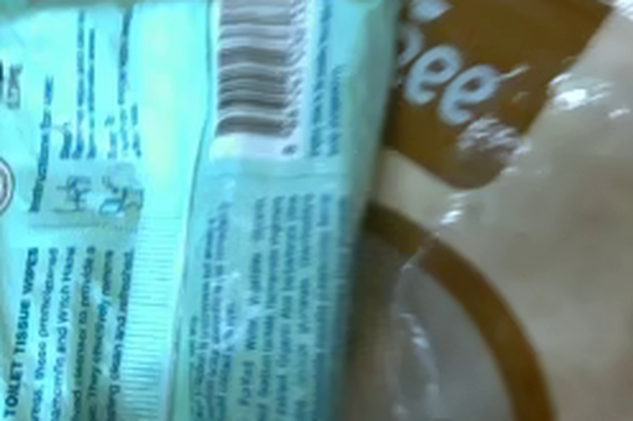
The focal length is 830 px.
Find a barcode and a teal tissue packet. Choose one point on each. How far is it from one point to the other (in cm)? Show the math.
Barcode: pixel (266, 16), depth ~ 12.8 cm
Teal tissue packet: pixel (169, 98), depth ~ 12.9 cm
Gap across the image ~ 2.0 cm
Depth gap = 12.9 - 12.8 = 0.1 cm
Distance = sqrt(gap across the image**2 + depth gap**2) = sqrt(2.0**2 + 0.1**2) = 2.0 cm
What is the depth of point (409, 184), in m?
0.13
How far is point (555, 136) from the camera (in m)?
0.12
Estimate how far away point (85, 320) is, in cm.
12.2
